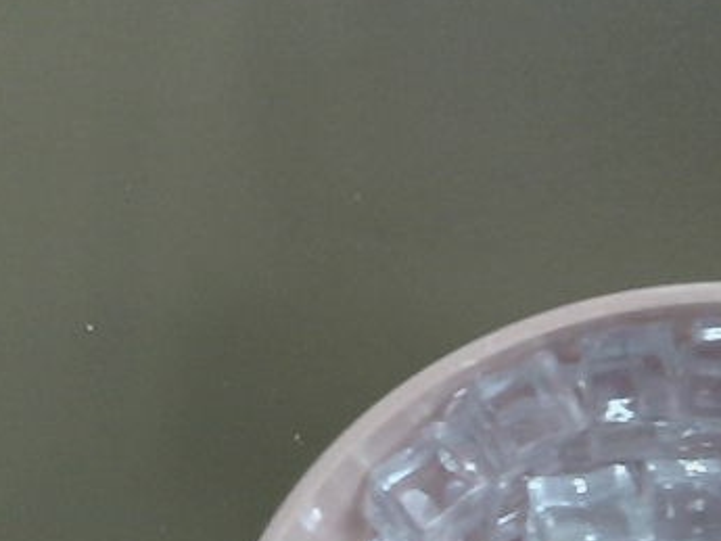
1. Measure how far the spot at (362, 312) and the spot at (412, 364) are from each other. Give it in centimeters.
Roughly 2.1cm.
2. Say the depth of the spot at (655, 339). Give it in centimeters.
Roughly 20.0cm from the viewpoint.
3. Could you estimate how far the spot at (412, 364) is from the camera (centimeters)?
I'd say 27.6cm.
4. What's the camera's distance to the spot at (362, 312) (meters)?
It's 0.277m away.
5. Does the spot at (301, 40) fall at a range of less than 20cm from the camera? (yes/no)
no
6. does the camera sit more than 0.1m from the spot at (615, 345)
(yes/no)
yes
